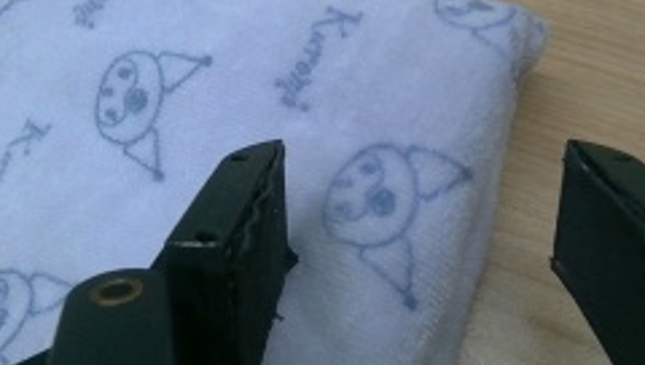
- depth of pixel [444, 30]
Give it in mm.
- About 117 millimetres from the camera.
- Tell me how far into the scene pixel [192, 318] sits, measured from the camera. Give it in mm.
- The camera is 69 millimetres from pixel [192, 318].
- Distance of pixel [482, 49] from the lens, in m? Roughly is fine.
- Looks like 0.11 metres.
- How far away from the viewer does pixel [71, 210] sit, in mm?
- The depth is 123 millimetres.
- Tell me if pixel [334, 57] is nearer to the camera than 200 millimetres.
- yep
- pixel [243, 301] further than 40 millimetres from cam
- yep
